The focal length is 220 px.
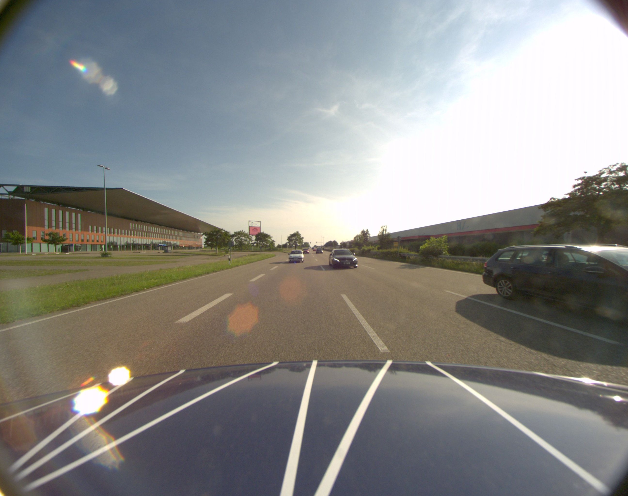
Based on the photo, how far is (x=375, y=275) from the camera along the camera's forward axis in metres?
12.6

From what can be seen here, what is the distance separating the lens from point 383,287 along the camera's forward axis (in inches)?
349

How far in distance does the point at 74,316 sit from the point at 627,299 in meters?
13.0

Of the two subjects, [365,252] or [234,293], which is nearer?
[234,293]

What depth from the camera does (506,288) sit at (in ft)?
19.5

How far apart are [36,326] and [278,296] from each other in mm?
5928

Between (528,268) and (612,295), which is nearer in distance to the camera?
(612,295)

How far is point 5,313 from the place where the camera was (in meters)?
5.62

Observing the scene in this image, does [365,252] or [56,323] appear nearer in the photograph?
[56,323]

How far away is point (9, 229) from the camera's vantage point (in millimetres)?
66418

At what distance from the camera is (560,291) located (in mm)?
4714

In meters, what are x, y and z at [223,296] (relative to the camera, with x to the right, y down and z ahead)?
(-3.37, 1.68, 8.08)

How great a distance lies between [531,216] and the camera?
40275mm

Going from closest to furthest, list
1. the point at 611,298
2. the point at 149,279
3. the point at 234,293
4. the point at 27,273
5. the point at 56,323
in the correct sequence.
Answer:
the point at 611,298 → the point at 56,323 → the point at 234,293 → the point at 149,279 → the point at 27,273

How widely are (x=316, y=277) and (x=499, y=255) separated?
27.1 feet

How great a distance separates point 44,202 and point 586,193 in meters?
128

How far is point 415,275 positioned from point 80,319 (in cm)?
1347

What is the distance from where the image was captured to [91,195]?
75.9 metres

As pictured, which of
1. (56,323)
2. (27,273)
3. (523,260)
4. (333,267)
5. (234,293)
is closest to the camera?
(56,323)

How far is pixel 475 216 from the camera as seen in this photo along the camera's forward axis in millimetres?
53975

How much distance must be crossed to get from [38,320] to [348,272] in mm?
12627

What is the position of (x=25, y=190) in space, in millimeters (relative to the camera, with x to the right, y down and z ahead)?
(-90300, -18599, 68827)

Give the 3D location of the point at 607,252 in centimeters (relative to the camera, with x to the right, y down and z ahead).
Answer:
(1335, 8, 1007)
